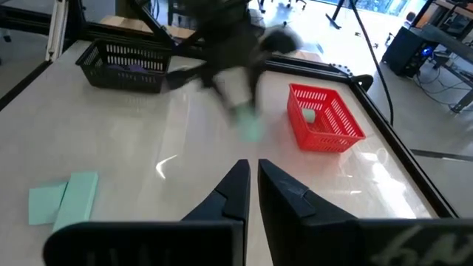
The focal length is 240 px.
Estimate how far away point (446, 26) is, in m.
2.91
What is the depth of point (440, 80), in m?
2.87
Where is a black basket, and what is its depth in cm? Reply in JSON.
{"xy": [127, 74], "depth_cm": 43.7}
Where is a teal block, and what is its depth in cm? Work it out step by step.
Position in the image: (77, 200)
Edge pixels: (63, 198), (91, 207)
Span in pixels = √((91 − 63)² + (207 − 198)²) = 29 px
Physical span ≈ 3.5 cm
Distance from the camera = focal length × physical span / span in pixels = 240 × 3.5 / 29 = 29.0 cm
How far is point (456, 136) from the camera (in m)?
2.19
